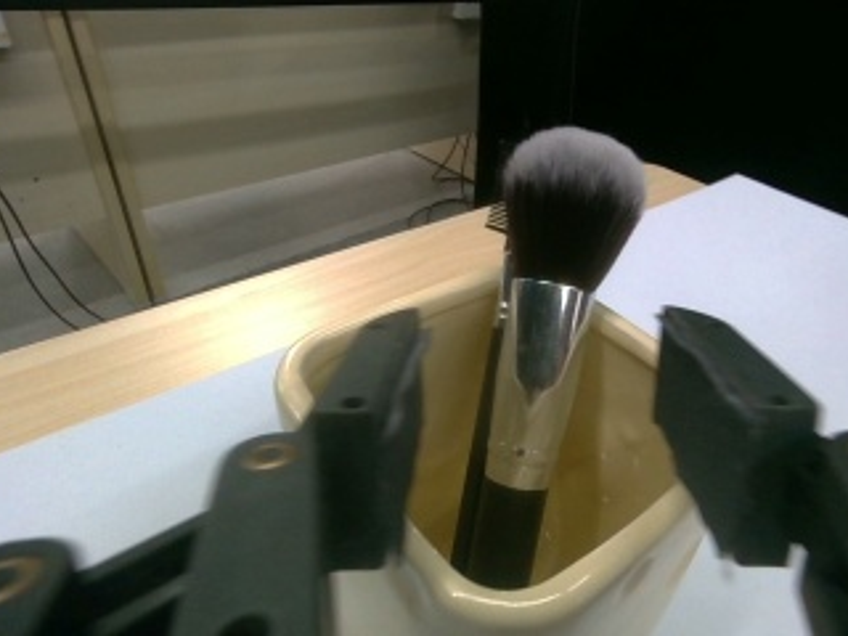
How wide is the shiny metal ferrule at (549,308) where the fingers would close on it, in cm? Maybe 1.9 cm.
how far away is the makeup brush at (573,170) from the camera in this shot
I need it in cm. Roughly 13.1 cm from the viewpoint.
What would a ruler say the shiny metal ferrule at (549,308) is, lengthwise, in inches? Around 2.0 in, longest side.
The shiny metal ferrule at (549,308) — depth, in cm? It's 13.5 cm away.
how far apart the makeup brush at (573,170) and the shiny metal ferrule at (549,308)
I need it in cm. About 3.2 cm.
